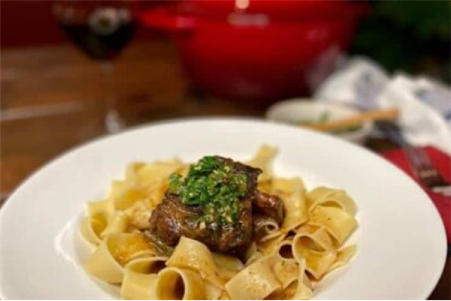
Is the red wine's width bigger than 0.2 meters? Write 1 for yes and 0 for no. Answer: 0
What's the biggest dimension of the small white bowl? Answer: 0.107 meters
